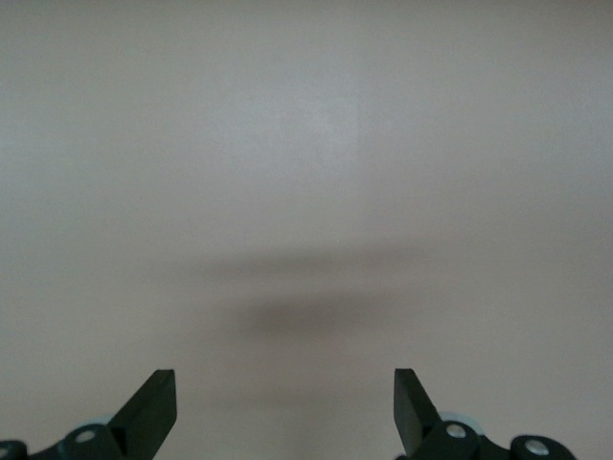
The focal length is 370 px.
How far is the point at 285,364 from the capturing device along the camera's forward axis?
1.880 feet

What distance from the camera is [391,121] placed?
0.523 metres

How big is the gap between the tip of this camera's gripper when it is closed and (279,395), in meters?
0.459

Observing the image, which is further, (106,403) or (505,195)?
(106,403)

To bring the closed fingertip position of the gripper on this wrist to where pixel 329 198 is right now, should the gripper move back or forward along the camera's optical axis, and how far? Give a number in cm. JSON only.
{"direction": "forward", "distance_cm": 37.3}

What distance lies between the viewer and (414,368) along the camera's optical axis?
576 mm

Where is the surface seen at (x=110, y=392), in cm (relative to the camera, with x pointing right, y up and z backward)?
(-31.2, -24.8, -57.7)

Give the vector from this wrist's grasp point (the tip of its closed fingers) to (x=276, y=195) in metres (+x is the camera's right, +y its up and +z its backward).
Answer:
(-0.037, 0.119, -0.372)

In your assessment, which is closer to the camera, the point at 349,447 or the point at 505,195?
the point at 505,195

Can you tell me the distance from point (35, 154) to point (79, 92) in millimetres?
110

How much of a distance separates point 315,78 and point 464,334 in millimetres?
440

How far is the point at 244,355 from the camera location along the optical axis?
57.0 centimetres

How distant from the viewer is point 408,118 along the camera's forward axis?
20.56 inches

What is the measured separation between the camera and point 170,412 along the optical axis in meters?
0.146

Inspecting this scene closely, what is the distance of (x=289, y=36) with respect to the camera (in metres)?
0.505

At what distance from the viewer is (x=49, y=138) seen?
522 millimetres

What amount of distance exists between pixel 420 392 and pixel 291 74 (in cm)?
47.8

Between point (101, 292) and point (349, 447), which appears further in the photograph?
point (349, 447)

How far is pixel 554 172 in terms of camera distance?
0.534 metres

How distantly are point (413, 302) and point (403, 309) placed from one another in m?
0.018

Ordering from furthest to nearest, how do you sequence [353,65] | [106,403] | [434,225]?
[106,403]
[434,225]
[353,65]

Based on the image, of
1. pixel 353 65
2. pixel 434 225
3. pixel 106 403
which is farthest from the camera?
pixel 106 403

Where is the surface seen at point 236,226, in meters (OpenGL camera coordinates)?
(-0.107, 0.011, -0.542)

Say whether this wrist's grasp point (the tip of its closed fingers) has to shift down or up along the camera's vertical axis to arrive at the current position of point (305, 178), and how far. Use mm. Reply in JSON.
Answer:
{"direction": "up", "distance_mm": 142}

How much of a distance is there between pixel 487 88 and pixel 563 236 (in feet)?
0.807

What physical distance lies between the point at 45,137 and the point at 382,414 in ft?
2.136

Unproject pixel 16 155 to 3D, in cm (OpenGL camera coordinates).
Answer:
(-41.7, 11.2, -52.5)
